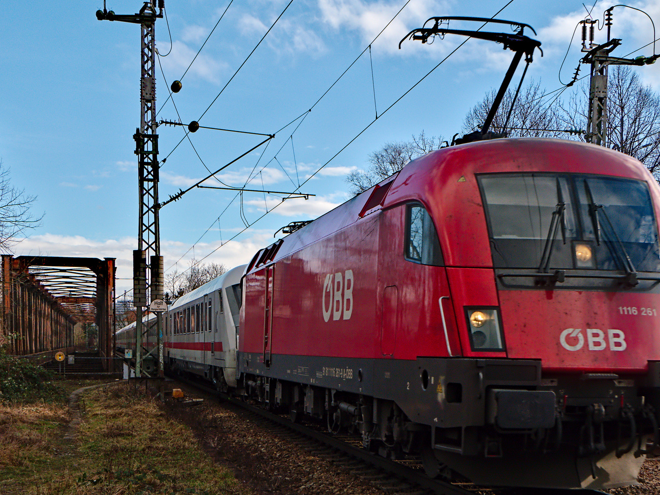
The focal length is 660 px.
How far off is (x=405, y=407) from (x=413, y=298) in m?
1.11

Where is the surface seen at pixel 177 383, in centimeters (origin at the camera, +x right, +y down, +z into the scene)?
(-582, 520, 2511)

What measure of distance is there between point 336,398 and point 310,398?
1.21m

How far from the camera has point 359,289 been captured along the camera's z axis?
26.6 ft

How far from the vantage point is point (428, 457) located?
23.2 feet

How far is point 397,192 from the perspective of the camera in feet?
24.0

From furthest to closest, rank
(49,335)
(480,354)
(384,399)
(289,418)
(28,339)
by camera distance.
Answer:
(49,335), (28,339), (289,418), (384,399), (480,354)

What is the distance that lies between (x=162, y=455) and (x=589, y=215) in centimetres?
719

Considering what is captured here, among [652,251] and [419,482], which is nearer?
[652,251]

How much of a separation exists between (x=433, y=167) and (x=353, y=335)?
2622 mm

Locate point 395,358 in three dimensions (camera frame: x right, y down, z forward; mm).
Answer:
(682, 1164, 6859)

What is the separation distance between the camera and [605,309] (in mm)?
5940

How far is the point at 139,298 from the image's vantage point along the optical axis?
17528 mm

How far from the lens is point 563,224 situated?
6162 mm

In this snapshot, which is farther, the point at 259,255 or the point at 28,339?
the point at 28,339

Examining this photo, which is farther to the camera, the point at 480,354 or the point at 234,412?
the point at 234,412

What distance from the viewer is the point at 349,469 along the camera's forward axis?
8909 mm

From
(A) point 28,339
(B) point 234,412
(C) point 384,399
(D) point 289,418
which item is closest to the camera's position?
(C) point 384,399

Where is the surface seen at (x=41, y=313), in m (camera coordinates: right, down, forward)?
(-22.37, 5.14, 51.07)

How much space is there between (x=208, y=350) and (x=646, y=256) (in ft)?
52.7

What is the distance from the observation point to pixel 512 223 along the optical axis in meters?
6.16

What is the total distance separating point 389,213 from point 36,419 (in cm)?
997

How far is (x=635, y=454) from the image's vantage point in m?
6.04
